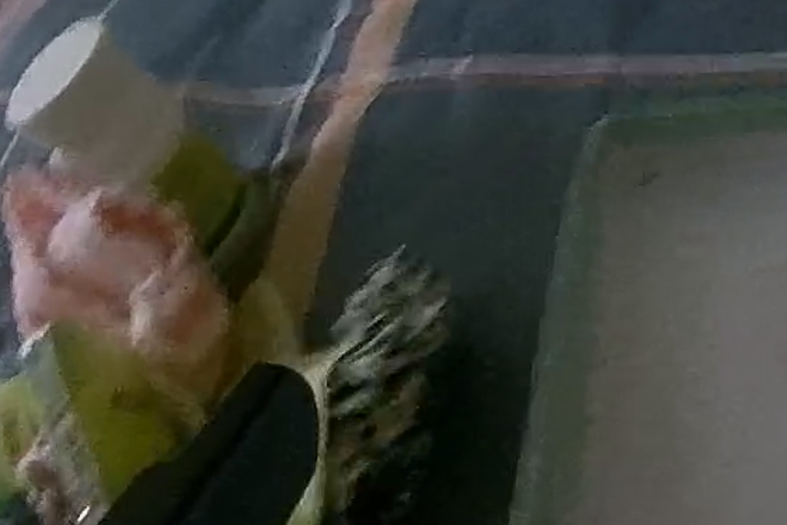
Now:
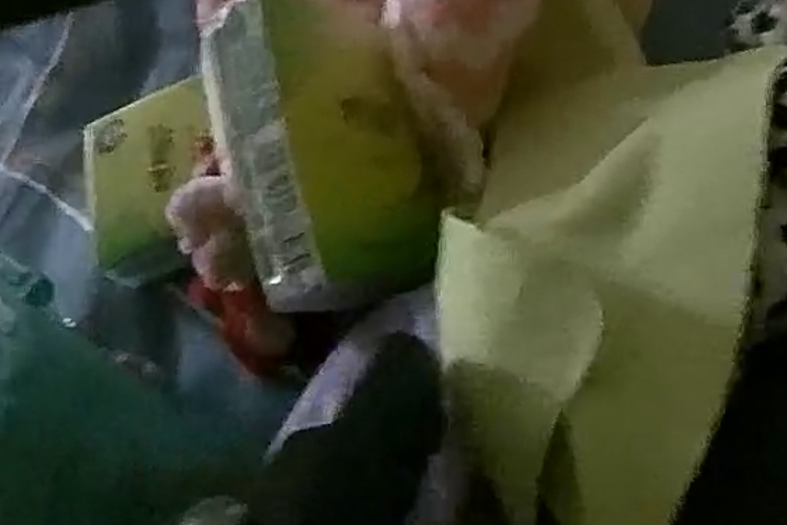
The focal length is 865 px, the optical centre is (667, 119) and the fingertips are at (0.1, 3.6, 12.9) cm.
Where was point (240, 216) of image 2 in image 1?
[59, 477]
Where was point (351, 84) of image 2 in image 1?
[116, 383]
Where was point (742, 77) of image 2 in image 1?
[316, 370]
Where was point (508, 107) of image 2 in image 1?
[224, 379]
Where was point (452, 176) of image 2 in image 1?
[187, 434]
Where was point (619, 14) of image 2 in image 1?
[285, 311]
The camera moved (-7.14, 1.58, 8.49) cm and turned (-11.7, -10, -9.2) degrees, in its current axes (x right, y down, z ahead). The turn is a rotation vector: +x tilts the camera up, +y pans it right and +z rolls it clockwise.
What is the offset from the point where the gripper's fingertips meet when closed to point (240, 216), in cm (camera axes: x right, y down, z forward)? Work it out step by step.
Same point in image 1: (59, 477)
Lens distortion: too large to triangulate
Depth ≈ 16.5 cm
Right of the camera ≈ -9.0 cm
Down from the camera ≈ 2.0 cm
Offset = (right, down, depth) − fingertips = (-9.0, 2.0, 16.5) − (0.1, 3.6, 12.9) = (-9.1, -1.6, 3.6) cm
Would closing now pinch that exact spot? no
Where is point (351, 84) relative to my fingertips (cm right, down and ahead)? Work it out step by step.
Same point in image 1: (116, 383)
Lens distortion: too large to triangulate
Depth ≈ 16.6 cm
Right of the camera ≈ -6.4 cm
Down from the camera ≈ -0.7 cm
Offset = (right, down, depth) − fingertips = (-6.4, -0.7, 16.6) − (0.1, 3.6, 12.9) = (-6.5, -4.3, 3.7) cm
Would closing now pinch that exact spot? no
